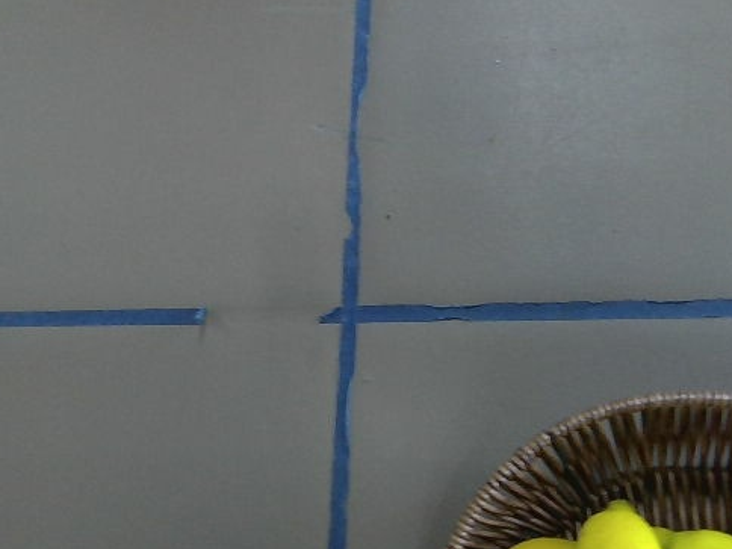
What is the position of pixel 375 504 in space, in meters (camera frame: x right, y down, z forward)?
(0.005, 0.122, 0.371)

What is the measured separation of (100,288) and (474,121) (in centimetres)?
25.2

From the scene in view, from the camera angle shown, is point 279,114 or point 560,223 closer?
point 560,223

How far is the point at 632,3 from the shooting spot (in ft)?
1.335

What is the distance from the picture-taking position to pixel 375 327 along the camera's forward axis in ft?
1.293

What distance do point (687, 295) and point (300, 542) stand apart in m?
0.242

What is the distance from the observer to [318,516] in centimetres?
37.6

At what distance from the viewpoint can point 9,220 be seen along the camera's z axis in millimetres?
465

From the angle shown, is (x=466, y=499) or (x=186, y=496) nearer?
(x=466, y=499)

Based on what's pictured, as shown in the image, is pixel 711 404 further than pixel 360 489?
No

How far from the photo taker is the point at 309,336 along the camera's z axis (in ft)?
1.317

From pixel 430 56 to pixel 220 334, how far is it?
211 millimetres

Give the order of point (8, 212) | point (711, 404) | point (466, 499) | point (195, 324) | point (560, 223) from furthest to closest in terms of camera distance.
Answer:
point (8, 212), point (195, 324), point (560, 223), point (466, 499), point (711, 404)

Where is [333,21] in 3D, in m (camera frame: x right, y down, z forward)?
(-0.021, -0.162, 0.448)

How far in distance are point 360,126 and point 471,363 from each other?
0.520 feet

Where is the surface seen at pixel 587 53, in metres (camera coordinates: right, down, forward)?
(0.128, -0.128, 0.406)

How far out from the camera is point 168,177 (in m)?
0.446

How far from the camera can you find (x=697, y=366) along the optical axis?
35.3 centimetres

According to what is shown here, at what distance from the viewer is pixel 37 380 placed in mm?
432

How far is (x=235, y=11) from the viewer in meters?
0.466

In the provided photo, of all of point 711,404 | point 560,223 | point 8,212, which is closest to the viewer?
point 711,404

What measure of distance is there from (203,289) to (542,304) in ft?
0.652

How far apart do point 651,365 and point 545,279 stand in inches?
2.72
